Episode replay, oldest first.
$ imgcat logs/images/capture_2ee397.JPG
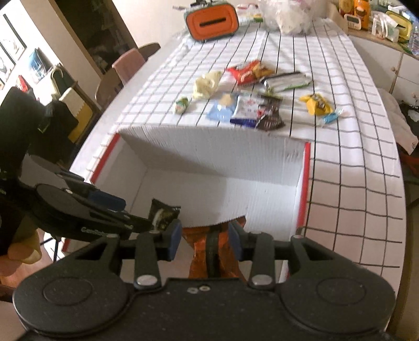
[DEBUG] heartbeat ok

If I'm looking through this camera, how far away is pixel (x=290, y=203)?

260 mm

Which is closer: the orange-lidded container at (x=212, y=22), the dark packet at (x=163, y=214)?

The dark packet

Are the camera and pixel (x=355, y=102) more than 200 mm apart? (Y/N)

Y

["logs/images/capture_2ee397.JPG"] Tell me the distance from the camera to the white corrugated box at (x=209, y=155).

272 mm

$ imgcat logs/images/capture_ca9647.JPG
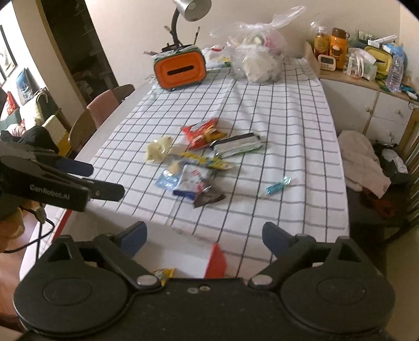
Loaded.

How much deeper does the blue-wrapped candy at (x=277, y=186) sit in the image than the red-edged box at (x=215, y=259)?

141 mm

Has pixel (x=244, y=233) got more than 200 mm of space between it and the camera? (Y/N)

Y

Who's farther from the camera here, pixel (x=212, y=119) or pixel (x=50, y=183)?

Pixel (x=212, y=119)

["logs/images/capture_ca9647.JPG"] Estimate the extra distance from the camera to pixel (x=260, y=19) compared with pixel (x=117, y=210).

306 mm

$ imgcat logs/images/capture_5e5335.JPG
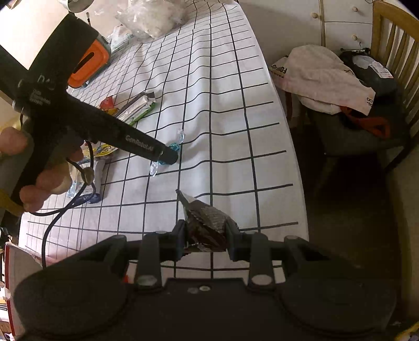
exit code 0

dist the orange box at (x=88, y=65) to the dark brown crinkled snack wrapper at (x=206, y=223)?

673 mm

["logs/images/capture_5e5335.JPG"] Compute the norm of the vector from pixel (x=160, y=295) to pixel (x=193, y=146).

206 mm

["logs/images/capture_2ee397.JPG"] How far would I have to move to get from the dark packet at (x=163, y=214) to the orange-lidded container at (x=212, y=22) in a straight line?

674 mm

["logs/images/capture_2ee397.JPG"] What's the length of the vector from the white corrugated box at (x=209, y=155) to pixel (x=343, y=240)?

228 mm

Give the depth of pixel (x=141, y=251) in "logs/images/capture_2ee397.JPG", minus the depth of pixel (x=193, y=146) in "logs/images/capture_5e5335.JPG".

-169 mm

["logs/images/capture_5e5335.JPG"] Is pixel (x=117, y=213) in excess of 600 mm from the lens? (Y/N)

N

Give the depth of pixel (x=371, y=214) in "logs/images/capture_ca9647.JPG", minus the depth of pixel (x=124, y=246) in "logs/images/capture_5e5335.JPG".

455 mm

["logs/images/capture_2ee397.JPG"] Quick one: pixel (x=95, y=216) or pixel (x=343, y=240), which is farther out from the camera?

Pixel (x=343, y=240)

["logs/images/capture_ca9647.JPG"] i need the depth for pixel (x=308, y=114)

480 mm

